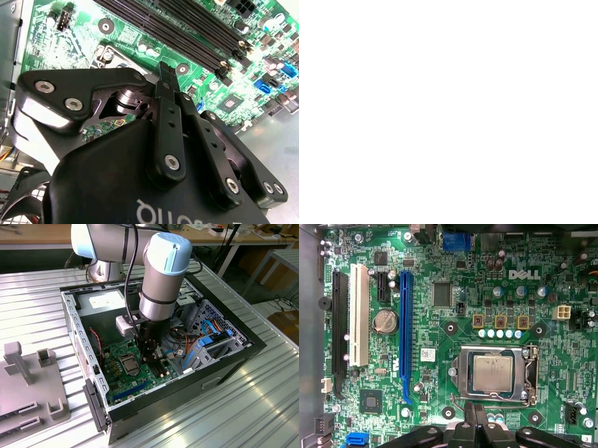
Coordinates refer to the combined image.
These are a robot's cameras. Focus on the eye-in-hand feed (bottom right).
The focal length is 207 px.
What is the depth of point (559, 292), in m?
0.172
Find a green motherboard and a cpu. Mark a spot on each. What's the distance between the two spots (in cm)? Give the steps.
Green motherboard: at (454, 316), depth ≈ 18.1 cm
Cpu: at (492, 372), depth ≈ 17.4 cm
Gap in the image plane ≈ 5.8 cm
Depth gap = 18.1 − 17.4 = 0.7 cm
Straight-line distance = √(gap in the image plane² + depth gap²) = √(5.8² + 0.7²) = 5.8 cm
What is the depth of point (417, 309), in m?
0.184
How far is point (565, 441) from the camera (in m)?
0.095
